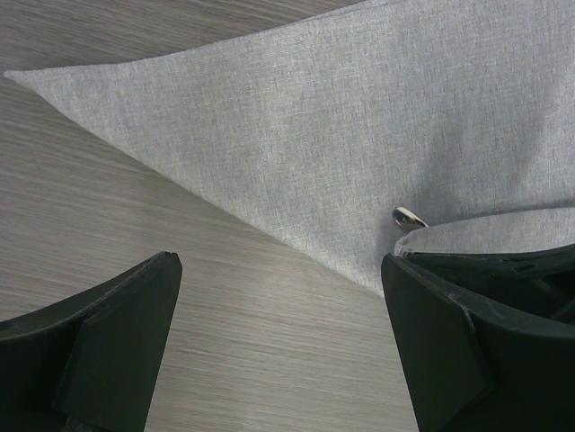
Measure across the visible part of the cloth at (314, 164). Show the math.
Physical size ~ 18.9 cm
Edges: (287, 25), (336, 271)
Size in pixels = sqrt((336 - 287)**2 + (271 - 25)**2) = 251 px
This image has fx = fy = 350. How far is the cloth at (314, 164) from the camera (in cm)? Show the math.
Distance = focal length * physical size / size in pixels = 350 * 18.9 / 251 = 26.4 cm
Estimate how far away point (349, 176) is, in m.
0.275
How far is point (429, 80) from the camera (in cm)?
26.3
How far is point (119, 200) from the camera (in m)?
0.272
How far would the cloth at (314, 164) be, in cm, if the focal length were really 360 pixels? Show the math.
Distance = focal length * physical size / size in pixels = 360 * 18.9 / 251 = 27.1 cm
